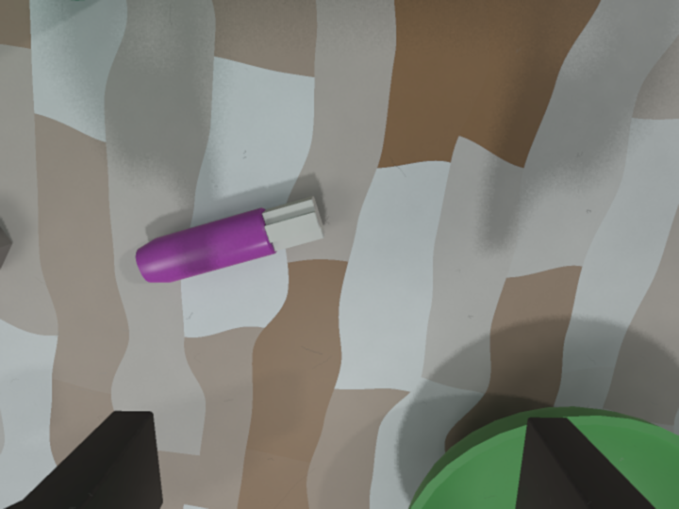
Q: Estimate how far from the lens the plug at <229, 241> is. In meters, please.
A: Close to 0.118 meters.
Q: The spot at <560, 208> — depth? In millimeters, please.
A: 126 millimeters from the camera.
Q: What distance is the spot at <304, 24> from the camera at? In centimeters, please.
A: 11.2 centimeters, roughly.
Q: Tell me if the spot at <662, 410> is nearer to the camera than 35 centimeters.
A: yes
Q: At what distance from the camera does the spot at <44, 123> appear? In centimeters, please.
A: Approximately 12.1 centimeters.
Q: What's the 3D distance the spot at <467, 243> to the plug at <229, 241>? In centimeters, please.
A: Best guess: 7.2 centimeters.
